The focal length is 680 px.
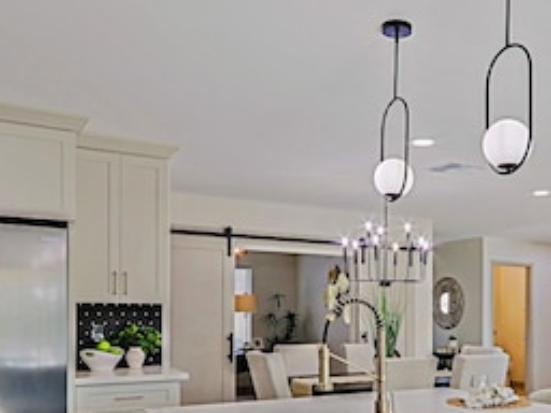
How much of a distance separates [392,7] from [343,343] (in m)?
5.84

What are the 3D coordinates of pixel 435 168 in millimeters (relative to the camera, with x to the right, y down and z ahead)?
(1256, -295, 5217)

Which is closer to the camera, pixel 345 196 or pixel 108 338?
pixel 108 338

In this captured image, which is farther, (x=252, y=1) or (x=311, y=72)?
(x=311, y=72)

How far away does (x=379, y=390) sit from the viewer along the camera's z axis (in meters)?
2.18

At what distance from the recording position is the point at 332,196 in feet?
22.6

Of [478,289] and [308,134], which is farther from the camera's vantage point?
[478,289]

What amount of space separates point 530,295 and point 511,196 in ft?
13.9

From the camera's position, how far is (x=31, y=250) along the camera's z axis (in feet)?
13.5

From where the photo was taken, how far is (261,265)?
7.67 meters

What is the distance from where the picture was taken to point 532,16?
252cm

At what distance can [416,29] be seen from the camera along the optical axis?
272cm

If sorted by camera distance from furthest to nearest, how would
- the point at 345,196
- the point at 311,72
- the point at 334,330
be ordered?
the point at 334,330 → the point at 345,196 → the point at 311,72

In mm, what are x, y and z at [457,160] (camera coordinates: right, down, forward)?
(1340, -343, 4894)

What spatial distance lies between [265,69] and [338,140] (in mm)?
1325

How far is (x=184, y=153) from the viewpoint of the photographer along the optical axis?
5.18 meters

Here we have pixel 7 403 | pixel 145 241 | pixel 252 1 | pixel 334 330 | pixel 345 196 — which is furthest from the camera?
pixel 334 330

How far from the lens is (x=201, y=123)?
4.35 meters

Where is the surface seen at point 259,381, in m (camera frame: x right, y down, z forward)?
(-0.13, 1.63, 6.29)

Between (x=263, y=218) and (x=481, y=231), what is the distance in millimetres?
3194

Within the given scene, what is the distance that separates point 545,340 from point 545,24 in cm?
812

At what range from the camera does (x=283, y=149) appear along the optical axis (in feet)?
16.0

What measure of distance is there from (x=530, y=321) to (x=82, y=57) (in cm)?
823
